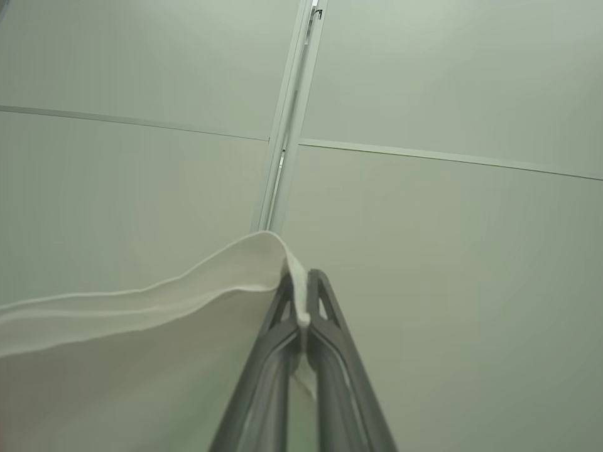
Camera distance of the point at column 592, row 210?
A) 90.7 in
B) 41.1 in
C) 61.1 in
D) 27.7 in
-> D
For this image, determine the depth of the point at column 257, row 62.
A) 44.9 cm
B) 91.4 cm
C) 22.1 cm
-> B
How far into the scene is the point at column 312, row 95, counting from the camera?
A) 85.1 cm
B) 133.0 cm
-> A
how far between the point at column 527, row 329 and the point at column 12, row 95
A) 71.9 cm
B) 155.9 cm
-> B
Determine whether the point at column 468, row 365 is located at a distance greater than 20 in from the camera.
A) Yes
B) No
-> A
